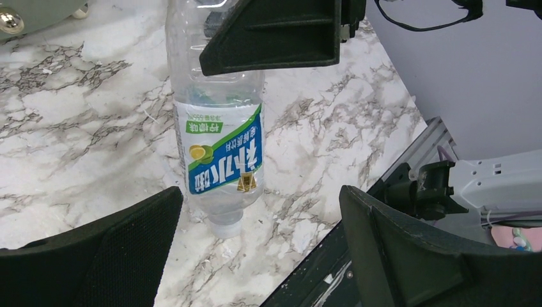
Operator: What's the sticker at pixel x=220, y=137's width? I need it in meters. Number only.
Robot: 0.059
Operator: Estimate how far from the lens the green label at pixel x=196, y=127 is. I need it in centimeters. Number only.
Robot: 18.5
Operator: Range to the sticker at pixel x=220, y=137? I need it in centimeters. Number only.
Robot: 19.0
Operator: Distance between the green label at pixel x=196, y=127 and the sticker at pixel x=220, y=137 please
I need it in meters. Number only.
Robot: 0.017
